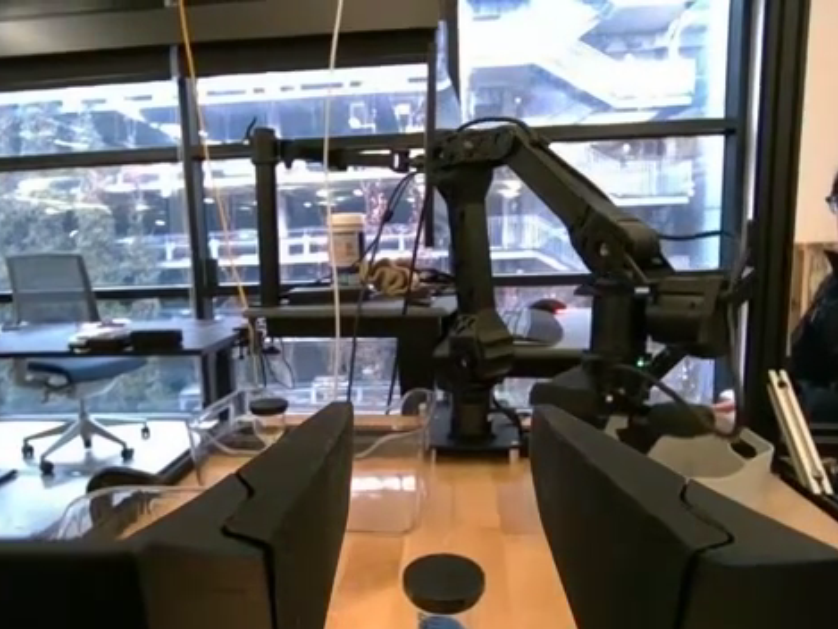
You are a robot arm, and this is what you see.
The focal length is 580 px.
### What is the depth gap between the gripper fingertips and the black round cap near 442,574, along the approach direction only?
166 mm more.

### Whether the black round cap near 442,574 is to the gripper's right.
yes

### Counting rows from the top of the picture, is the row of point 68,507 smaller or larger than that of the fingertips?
The row number is larger for point 68,507.

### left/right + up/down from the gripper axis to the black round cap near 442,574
It's 21 mm right and 191 mm down.

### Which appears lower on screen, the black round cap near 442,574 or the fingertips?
The black round cap near 442,574 is lower in the 2D image.

